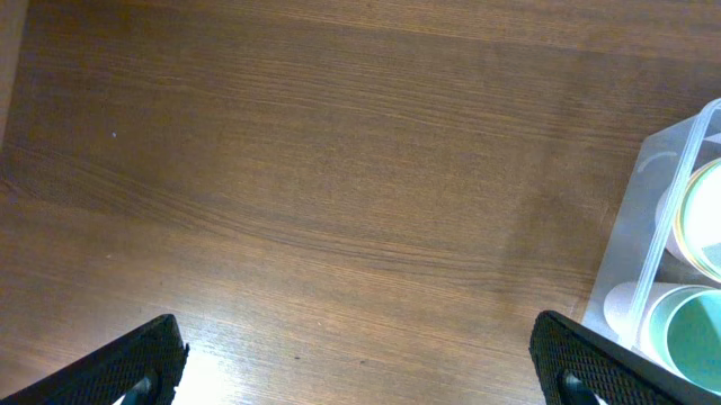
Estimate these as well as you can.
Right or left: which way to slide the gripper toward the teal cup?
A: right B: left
A: right
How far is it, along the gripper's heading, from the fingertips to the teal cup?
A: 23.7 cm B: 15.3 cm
B: 15.3 cm
